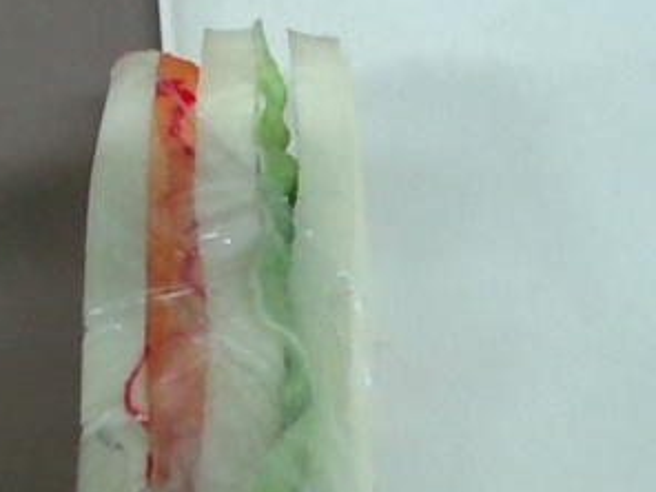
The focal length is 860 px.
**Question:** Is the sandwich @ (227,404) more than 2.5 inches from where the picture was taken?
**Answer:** Yes

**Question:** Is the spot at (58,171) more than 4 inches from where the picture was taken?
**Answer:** Yes

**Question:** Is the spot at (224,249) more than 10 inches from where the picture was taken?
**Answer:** No

